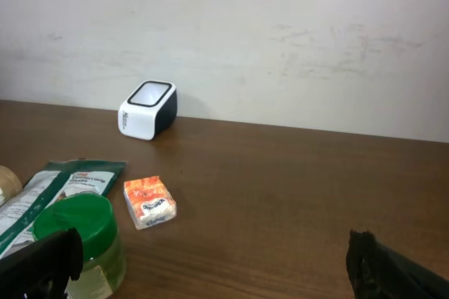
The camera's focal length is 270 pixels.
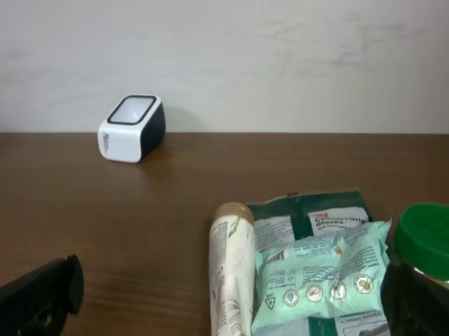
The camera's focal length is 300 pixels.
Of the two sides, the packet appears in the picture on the right.
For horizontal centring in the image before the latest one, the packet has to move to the right.
